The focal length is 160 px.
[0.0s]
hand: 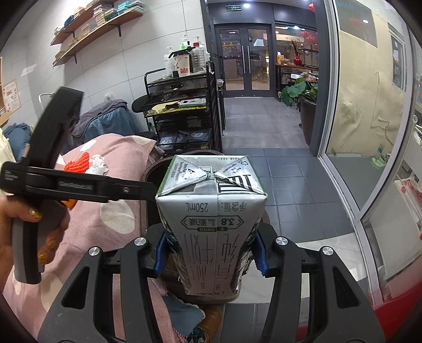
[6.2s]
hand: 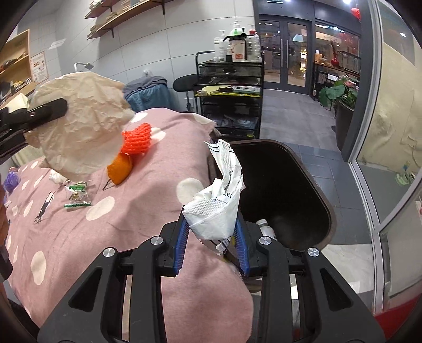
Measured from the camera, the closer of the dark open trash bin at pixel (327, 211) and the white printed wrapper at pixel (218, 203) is the white printed wrapper.
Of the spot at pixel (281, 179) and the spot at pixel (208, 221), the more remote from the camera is the spot at pixel (281, 179).
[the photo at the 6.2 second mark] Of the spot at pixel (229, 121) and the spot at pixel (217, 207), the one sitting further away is the spot at pixel (229, 121).
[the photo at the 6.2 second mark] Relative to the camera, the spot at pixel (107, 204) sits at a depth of 0.25 meters.
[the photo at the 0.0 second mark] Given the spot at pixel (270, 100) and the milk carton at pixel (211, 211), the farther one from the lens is the spot at pixel (270, 100).
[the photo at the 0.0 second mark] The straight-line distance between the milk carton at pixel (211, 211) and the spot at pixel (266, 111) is 3.29 meters.
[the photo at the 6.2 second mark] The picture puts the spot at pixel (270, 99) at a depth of 3.03 meters.
